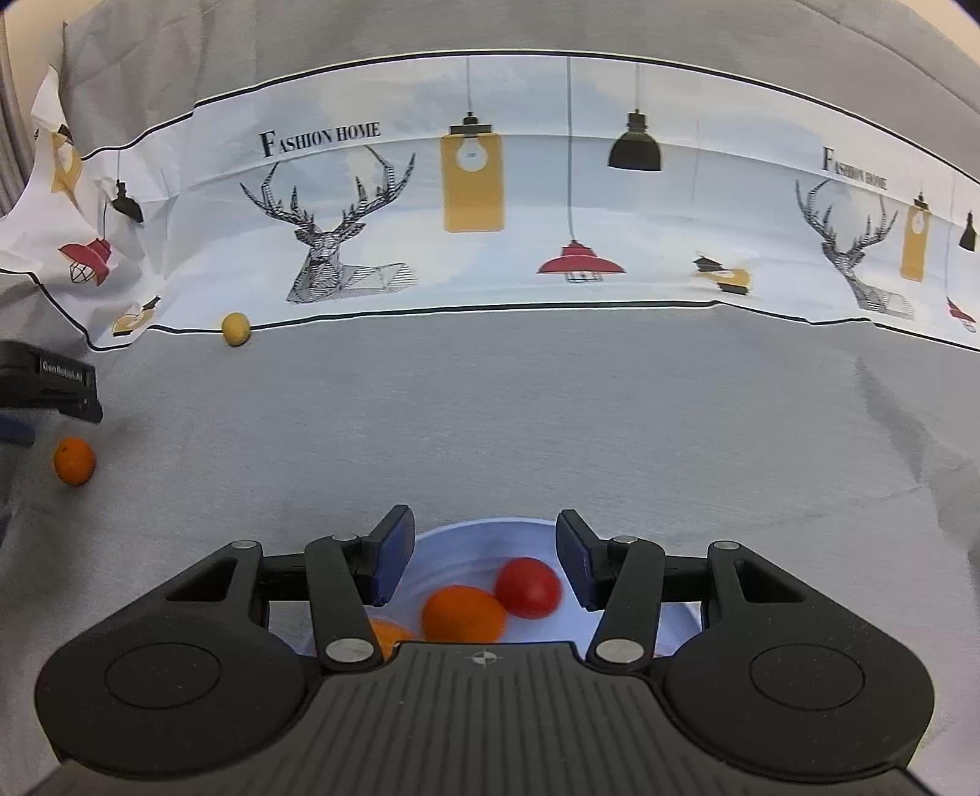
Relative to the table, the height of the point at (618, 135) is 99 millimetres.
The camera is 236 millimetres above the table.
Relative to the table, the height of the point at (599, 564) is 141 millimetres.
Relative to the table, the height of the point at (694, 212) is 28 millimetres.
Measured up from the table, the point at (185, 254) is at 17 millimetres.
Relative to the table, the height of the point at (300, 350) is 0 millimetres.
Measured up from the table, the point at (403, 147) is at 86 millimetres.
